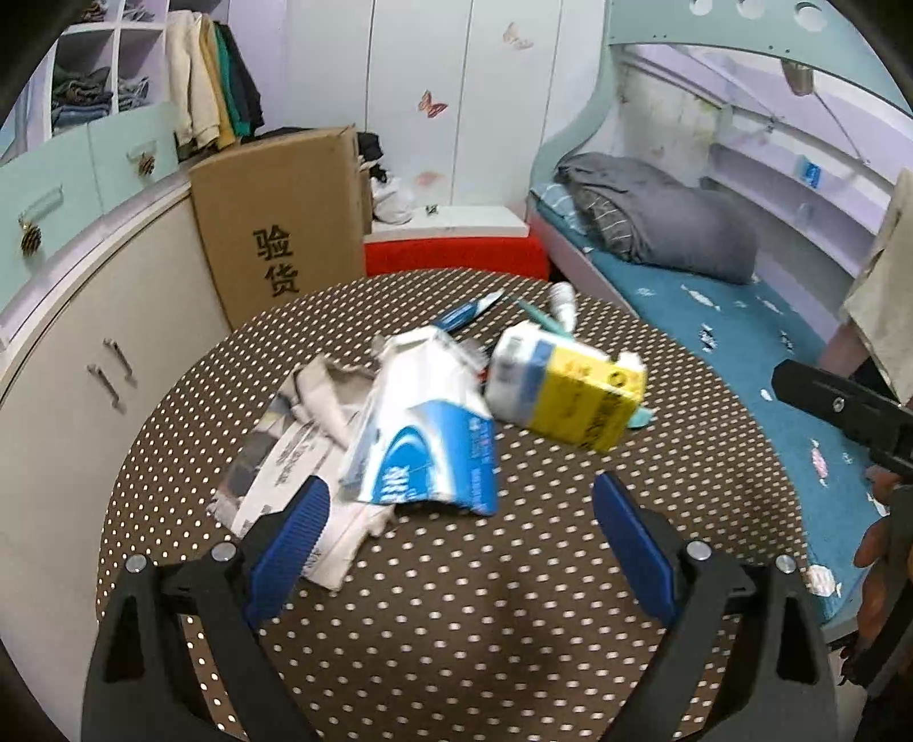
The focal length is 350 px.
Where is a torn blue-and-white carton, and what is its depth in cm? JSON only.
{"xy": [425, 440], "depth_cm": 18.9}
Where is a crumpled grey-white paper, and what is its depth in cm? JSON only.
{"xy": [331, 394], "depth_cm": 21.2}
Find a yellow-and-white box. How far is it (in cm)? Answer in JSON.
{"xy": [571, 394], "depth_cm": 20.5}
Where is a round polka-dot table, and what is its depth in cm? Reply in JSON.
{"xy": [457, 600], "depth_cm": 15.8}
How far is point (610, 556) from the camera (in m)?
0.176
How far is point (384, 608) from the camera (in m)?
0.152
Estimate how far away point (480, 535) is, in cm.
18.6
